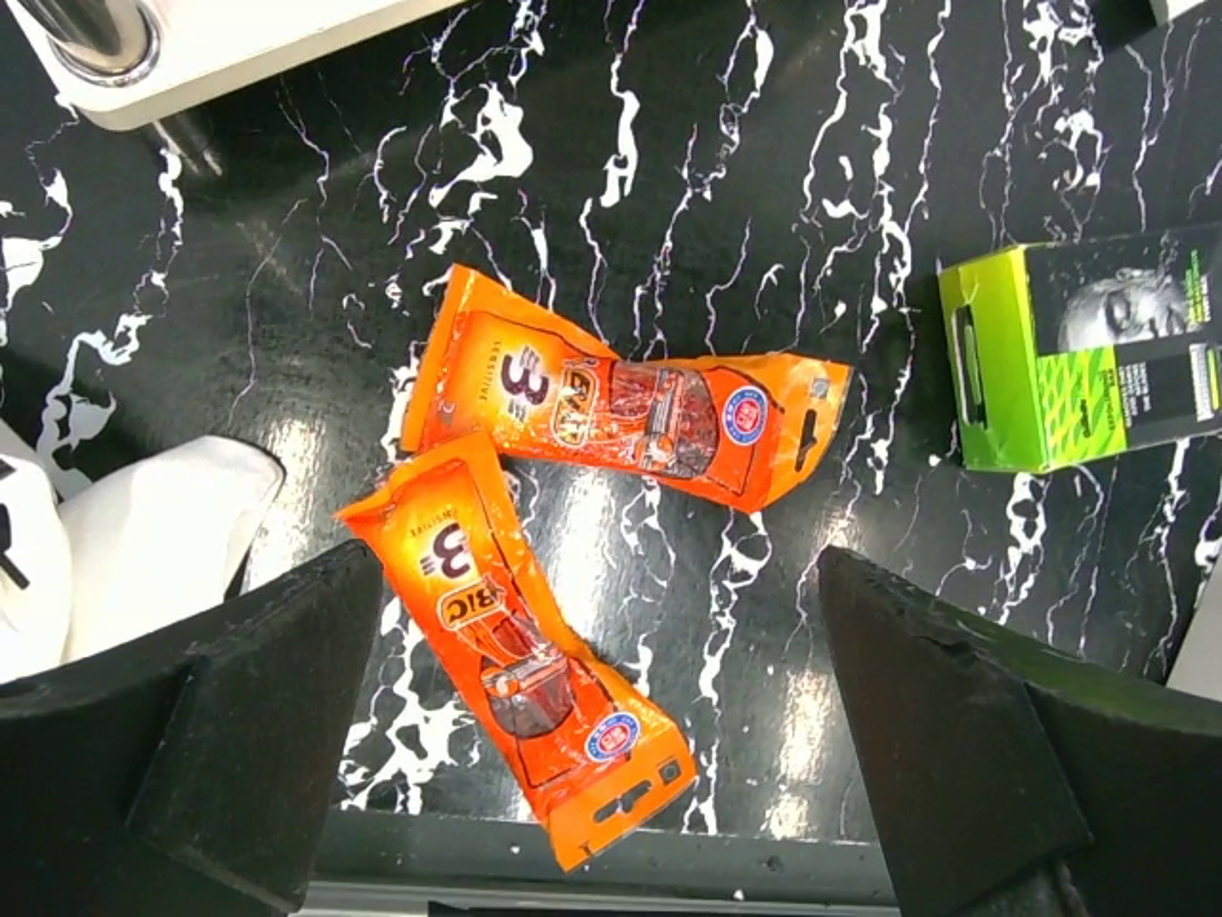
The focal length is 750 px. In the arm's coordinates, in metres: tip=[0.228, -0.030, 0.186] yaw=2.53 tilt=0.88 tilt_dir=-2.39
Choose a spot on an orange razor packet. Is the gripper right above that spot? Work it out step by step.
Orange razor packet: at (596, 755)
Where the gripper would land: (516, 510)
Gap right in the picture: about 0.034 m
Gap up in the picture: about -0.103 m
Picture right, in the arm's axes = (cos(yaw), sin(yaw)) = (cos(2.53), sin(2.53)) = (-0.819, 0.574)
Picture up, in the arm's axes = (-sin(yaw), cos(yaw)) = (-0.574, -0.819)
Move = gap right * picture right + gap up * picture up = 0.034 * (-0.819, 0.574) + (-0.103) * (-0.574, -0.819) = (0.031, 0.104) m
Target = tip + move = (0.228, -0.030) + (0.031, 0.104) = (0.259, 0.074) m
Length of the move = sqrt(0.031^2 + 0.104^2) = 0.109 m
Lined up (within 0.02 m)? 0.109 >= 0.02, so no
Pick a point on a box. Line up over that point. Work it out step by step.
Box: at (1083, 342)
Where the gripper would land: (516, 510)
Gap right in the picture: about 0.246 m
Gap up in the picture: about 0.074 m
Picture right, in the arm's axes = (cos(yaw), sin(yaw)) = (cos(2.53), sin(2.53)) = (-0.819, 0.574)
Picture up, in the arm's axes = (-sin(yaw), cos(yaw)) = (-0.574, -0.819)
Move = gap right * picture right + gap up * picture up = 0.246 * (-0.819, 0.574) + 0.074 * (-0.574, -0.819) = (-0.244, 0.081) m
Target = tip + move = (0.228, -0.030) + (-0.244, 0.081) = (-0.016, 0.051) m
Length of the move = sqrt((-0.244)^2 + 0.081^2) = 0.257 m
Lined up to begin with (within 0.02 m)? 0.257 >= 0.02, so no
